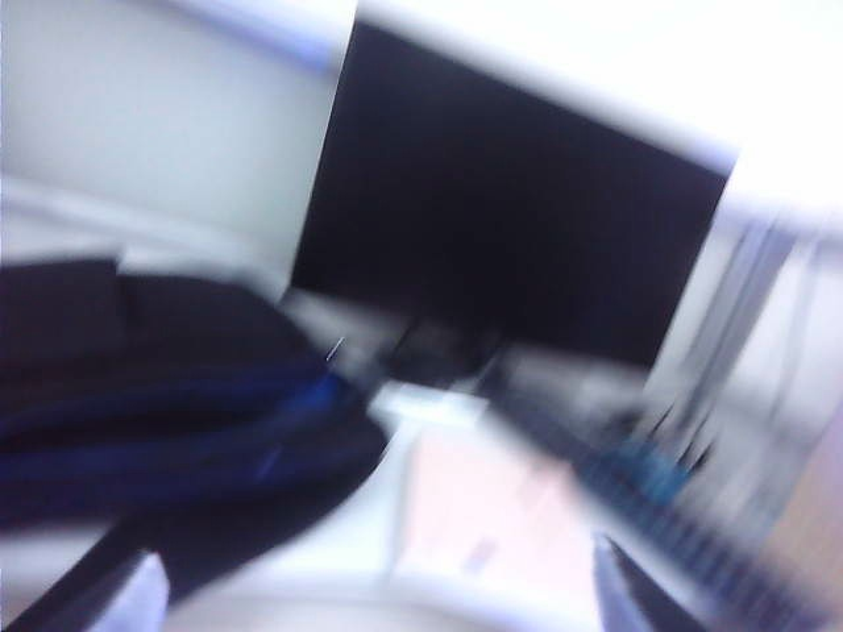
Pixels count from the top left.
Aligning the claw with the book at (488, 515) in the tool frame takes 54 mm right and 317 mm down.
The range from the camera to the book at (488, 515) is 513 mm.
